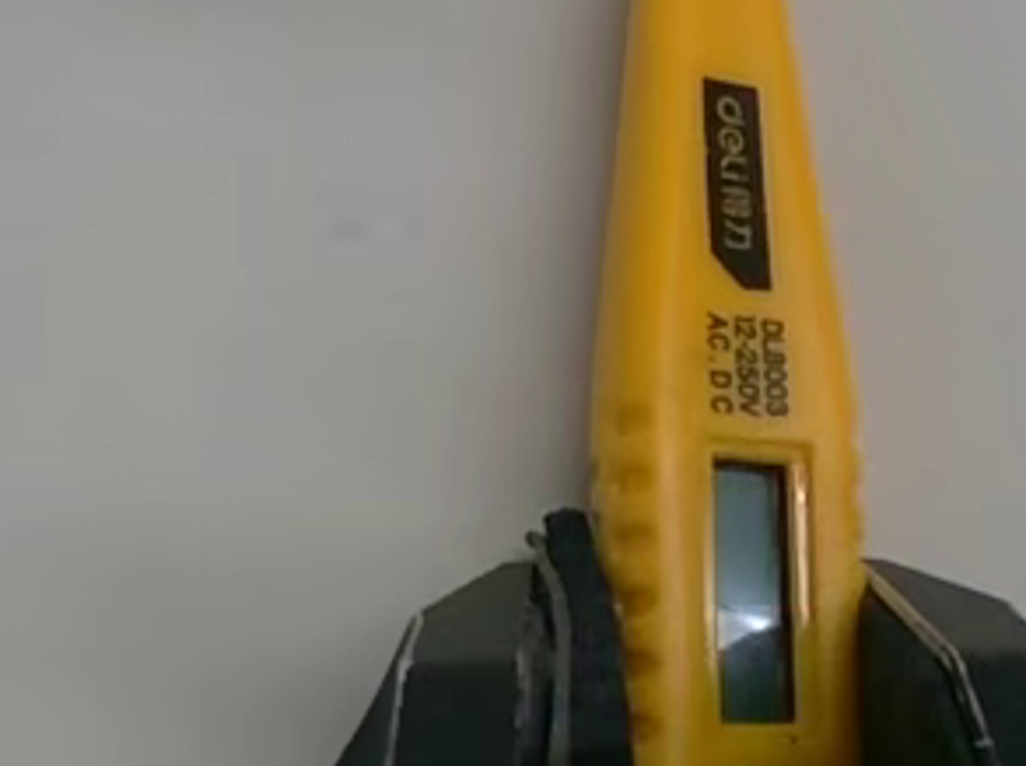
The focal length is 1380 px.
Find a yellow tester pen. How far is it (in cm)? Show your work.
Pixel: (723, 376)
Edges: (598, 536), (860, 520)
Span in pixels = √((860 − 598)² + (536 − 520)²) = 262 px
Physical span ≈ 1.8 cm
Distance from the camera = focal length × physical span / span in pixels = 1380 × 1.8 / 262 = 9.5 cm
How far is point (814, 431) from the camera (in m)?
0.095
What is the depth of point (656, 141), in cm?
10.4
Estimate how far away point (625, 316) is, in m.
0.099
